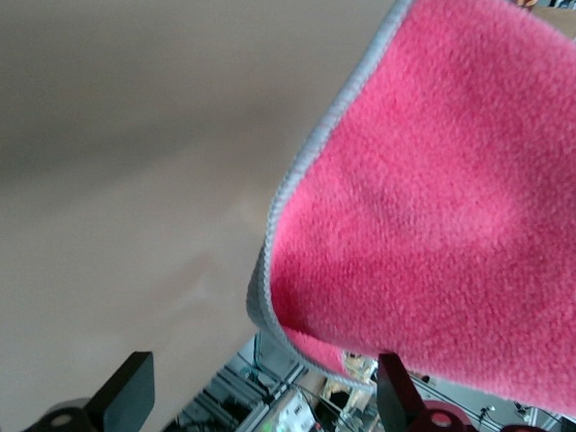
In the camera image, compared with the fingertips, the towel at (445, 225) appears higher.
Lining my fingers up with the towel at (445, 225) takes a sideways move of 6.7 centimetres right.
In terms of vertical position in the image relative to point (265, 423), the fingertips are further up.
